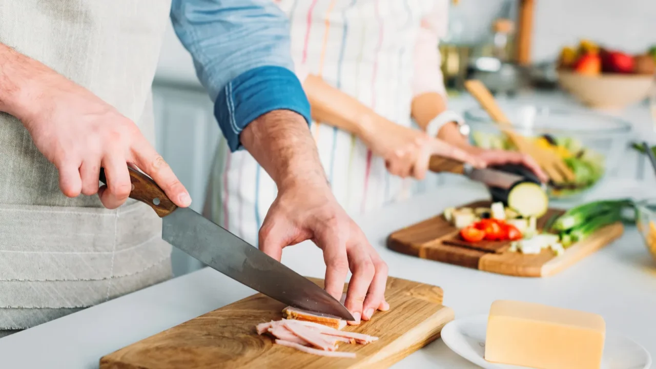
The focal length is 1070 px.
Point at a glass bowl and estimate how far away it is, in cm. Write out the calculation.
Location: (561, 138)
Endpoints: (464, 117), (620, 155)
Apparent size = sqrt((620 - 464)^2 + (155 - 117)^2) = 161 px
True size ≈ 25.8 cm
Depth = focal length * true size / apparent size = 1070 * 25.8 / 161 = 171.5 cm
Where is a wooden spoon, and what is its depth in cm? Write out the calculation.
Location: (517, 138)
Endpoints: (464, 82), (573, 180)
Apparent size = sqrt((573 - 464)^2 + (180 - 82)^2) = 147 px
True size ≈ 23.6 cm
Depth = focal length * true size / apparent size = 1070 * 23.6 / 147 = 171.8 cm
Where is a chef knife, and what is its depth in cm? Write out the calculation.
Location: (231, 252)
Endpoints: (102, 172), (353, 320)
Apparent size = sqrt((353 - 102)^2 + (320 - 172)^2) = 291 px
True size ≈ 31.7 cm
Depth = focal length * true size / apparent size = 1070 * 31.7 / 291 = 116.6 cm
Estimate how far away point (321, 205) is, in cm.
123.6
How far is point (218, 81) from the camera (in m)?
1.42
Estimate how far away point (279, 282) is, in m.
1.16
